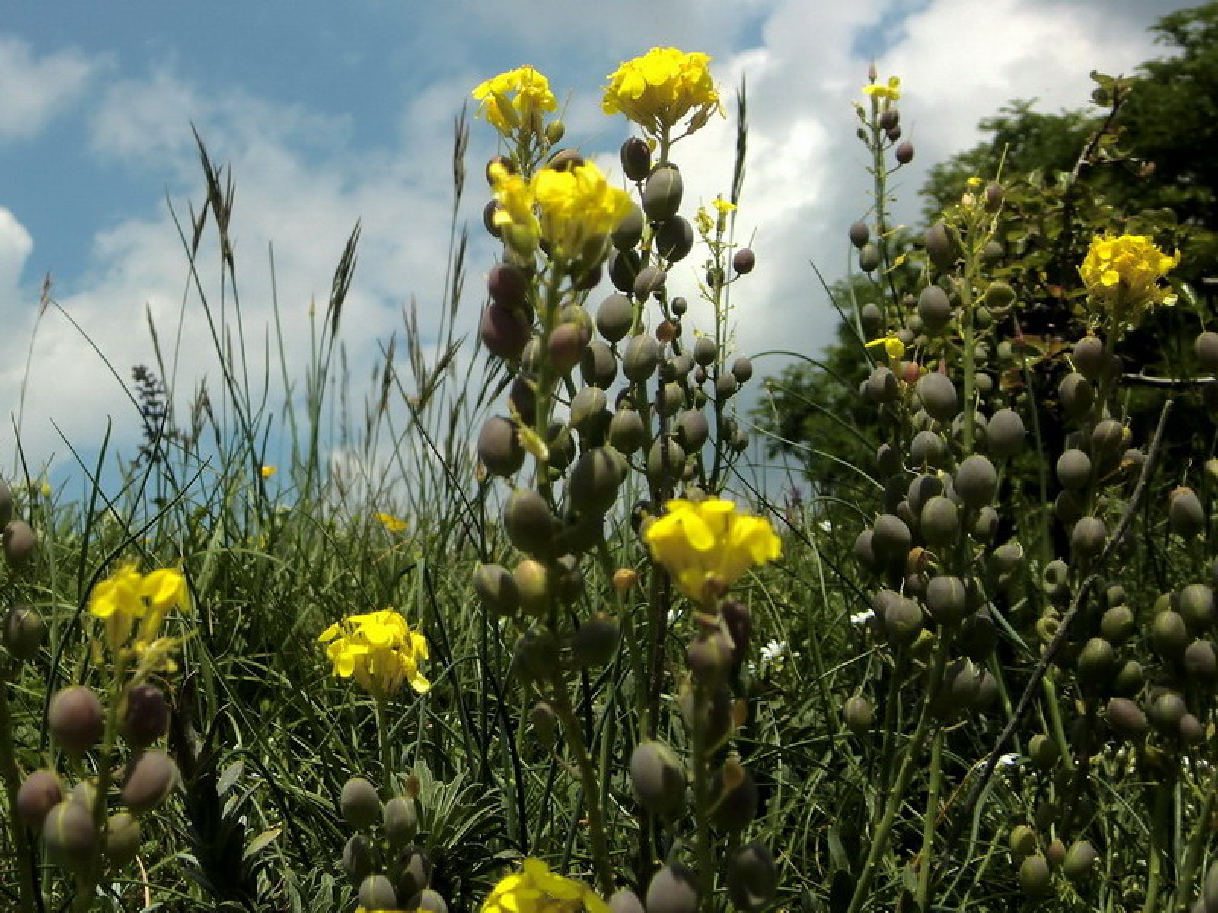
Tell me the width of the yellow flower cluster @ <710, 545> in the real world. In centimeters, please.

2.2 centimeters.

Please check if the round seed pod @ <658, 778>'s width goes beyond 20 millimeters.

No.

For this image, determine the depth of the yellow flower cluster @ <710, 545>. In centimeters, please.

29.9 centimeters.

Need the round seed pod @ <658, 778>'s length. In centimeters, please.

1.3 centimeters.

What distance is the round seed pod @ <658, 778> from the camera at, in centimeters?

31.0 centimeters.

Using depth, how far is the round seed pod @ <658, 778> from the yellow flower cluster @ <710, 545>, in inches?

1.6 inches.

